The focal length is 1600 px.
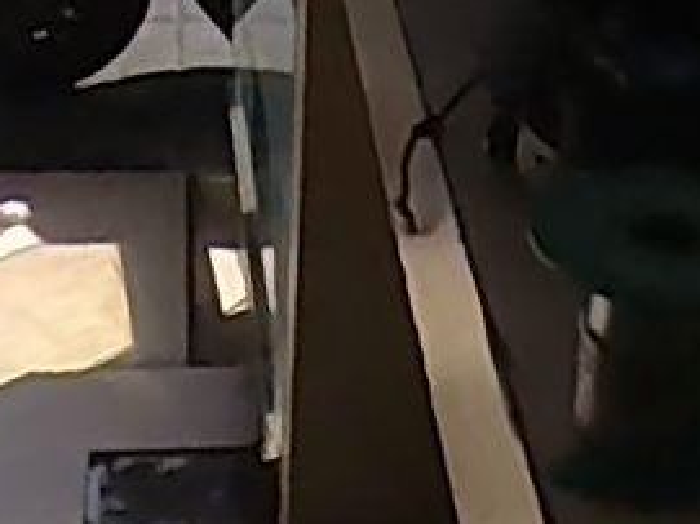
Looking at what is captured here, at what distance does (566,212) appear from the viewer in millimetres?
424

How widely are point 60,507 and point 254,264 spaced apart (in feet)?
1.548

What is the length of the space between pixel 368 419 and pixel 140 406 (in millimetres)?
366

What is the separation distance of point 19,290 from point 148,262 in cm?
16.0

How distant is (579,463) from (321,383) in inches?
37.78

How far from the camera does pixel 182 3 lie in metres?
2.408

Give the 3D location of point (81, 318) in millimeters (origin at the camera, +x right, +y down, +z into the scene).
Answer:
(-298, 63, 1765)

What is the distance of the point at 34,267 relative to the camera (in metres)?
1.859

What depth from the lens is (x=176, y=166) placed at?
2.244 meters

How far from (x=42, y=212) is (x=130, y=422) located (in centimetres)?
44.3

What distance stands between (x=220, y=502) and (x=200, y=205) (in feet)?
1.747

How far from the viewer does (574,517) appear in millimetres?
410

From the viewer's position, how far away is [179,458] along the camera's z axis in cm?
157.8

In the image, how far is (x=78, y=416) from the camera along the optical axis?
1.627m

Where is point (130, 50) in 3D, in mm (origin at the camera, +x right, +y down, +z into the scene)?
(-319, -308, 2333)

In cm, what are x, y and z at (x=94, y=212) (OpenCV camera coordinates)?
(-31.6, -6.0, 197.3)

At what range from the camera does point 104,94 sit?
2.310 m

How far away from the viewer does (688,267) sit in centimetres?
41.2

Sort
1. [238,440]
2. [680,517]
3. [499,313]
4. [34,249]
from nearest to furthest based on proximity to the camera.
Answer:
[680,517], [499,313], [238,440], [34,249]

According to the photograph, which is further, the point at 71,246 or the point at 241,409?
the point at 71,246

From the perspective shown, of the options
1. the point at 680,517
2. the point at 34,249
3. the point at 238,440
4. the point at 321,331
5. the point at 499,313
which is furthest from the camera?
the point at 34,249

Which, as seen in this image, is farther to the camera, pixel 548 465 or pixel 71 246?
pixel 71 246

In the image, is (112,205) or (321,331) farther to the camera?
(112,205)
